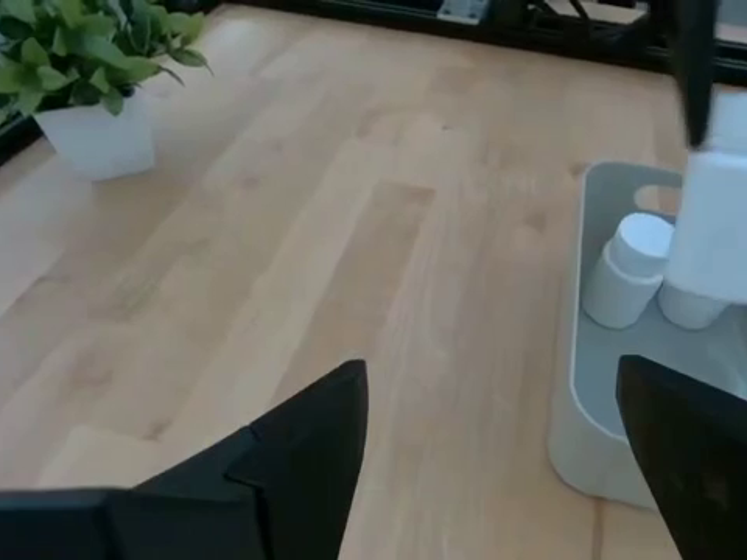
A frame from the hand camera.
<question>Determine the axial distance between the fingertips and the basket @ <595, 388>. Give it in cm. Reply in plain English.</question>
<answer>The axial distance from the jaws to the basket @ <595, 388> is 17.0 cm.</answer>
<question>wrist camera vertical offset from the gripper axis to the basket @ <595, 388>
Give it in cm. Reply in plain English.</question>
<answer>The gripper's vertical error to the basket @ <595, 388>, expressed in its own frame, is 10.8 cm down.</answer>
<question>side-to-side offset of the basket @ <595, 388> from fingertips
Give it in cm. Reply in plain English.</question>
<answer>The lateral offset of the basket @ <595, 388> from the gripper fingertips is 8.2 cm to the right.</answer>
